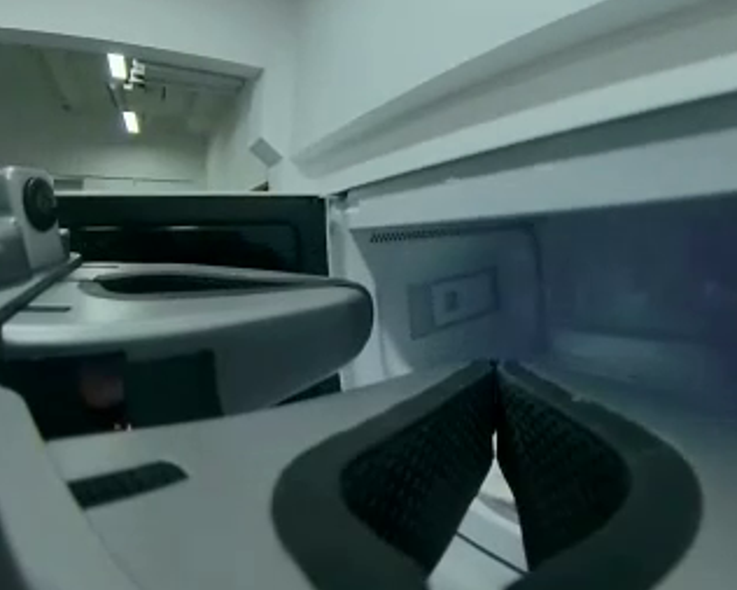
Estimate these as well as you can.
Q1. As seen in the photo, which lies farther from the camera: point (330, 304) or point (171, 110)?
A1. Point (171, 110).

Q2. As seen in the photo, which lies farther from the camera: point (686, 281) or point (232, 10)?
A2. Point (232, 10).

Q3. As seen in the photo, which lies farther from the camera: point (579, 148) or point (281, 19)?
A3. Point (281, 19).

